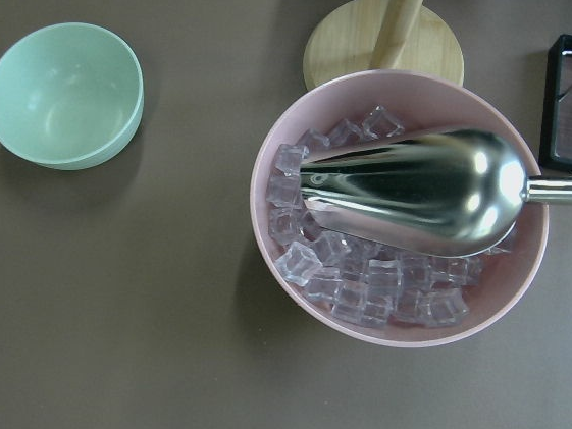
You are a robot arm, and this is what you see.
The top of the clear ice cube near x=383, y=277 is 6 cm above the tabletop.
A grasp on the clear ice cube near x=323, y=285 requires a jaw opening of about 2 cm.
